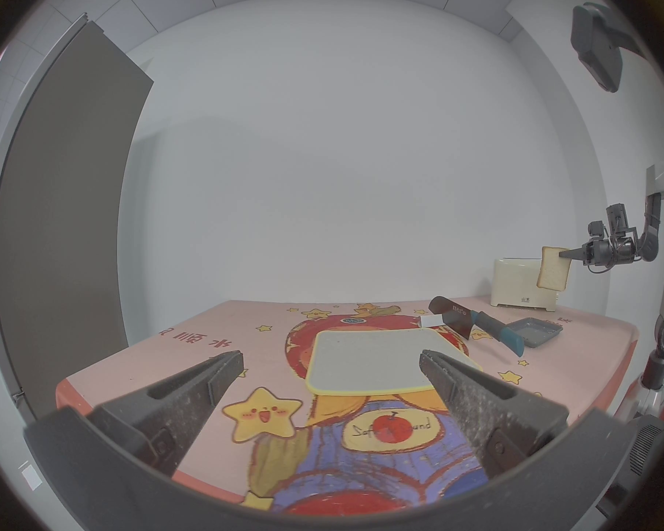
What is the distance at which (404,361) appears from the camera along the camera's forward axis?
0.899 ft

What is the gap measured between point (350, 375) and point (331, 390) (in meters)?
0.041

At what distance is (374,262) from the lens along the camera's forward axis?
2.164 ft

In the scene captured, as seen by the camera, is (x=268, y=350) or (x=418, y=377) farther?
(x=268, y=350)

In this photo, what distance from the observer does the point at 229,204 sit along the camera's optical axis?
632 mm

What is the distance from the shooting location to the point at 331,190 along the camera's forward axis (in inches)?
25.31

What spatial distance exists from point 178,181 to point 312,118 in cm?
61.1

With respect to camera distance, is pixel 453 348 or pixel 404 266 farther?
pixel 404 266

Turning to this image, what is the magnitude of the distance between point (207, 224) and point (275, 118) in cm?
49.6

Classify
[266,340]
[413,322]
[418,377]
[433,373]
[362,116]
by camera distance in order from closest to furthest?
[433,373]
[418,377]
[266,340]
[413,322]
[362,116]

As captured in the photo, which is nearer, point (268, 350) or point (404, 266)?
point (268, 350)

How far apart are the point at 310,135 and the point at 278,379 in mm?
758

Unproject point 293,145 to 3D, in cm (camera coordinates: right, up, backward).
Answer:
(-14.1, 45.0, -62.9)

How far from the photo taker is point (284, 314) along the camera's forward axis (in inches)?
20.88

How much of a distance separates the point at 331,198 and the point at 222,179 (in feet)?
1.405

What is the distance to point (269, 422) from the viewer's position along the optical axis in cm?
15.8

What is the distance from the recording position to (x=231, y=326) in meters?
0.408

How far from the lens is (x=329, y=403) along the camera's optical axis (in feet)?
0.638

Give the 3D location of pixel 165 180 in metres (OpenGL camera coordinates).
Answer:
(-0.722, 0.369, -0.614)

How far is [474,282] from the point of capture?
678mm

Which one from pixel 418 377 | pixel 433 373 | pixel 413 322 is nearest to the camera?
pixel 433 373

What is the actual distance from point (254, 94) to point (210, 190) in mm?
473

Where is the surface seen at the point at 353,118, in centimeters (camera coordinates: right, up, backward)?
(8.8, 57.4, -62.9)
